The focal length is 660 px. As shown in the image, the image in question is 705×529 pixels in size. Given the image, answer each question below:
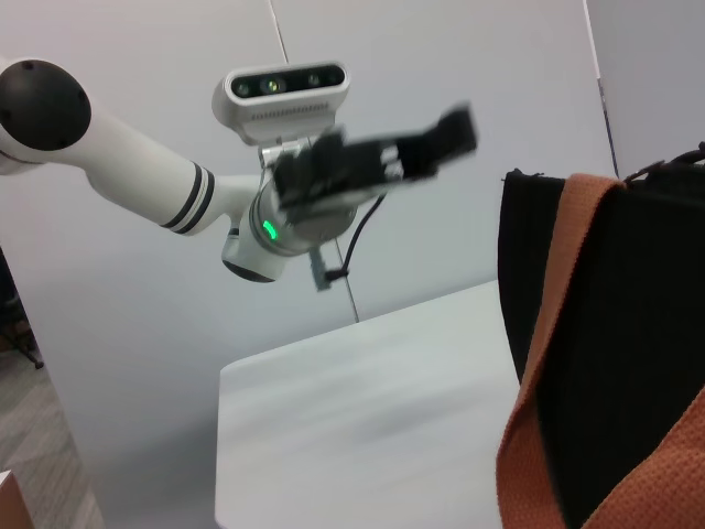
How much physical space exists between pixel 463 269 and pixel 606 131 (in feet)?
0.899

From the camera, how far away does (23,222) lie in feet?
2.674

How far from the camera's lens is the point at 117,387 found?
862mm

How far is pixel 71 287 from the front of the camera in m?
0.836

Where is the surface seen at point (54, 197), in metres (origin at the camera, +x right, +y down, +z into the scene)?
(-0.370, -0.083, 0.816)

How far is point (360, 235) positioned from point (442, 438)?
0.422 meters

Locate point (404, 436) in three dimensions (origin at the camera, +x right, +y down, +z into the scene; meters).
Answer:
(0.035, 0.134, 0.522)

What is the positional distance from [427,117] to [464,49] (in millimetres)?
99

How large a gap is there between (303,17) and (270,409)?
0.483m

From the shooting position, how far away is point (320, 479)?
490mm

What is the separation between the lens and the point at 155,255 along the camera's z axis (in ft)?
2.776

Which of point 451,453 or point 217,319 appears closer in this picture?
point 451,453

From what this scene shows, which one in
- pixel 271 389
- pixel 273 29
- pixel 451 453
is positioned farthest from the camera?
pixel 273 29

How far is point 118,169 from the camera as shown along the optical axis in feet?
1.632

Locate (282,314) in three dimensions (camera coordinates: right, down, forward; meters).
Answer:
(-0.103, 0.065, 0.885)

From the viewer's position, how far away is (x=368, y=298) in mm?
902

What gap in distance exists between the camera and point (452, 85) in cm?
87.9

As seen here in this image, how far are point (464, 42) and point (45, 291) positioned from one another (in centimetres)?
61.7

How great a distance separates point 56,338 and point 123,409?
12.3 centimetres

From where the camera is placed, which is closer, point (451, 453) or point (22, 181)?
point (451, 453)

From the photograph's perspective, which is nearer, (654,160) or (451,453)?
(451,453)

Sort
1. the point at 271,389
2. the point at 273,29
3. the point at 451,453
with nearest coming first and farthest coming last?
1. the point at 451,453
2. the point at 271,389
3. the point at 273,29

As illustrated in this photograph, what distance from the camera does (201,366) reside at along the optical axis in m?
0.876
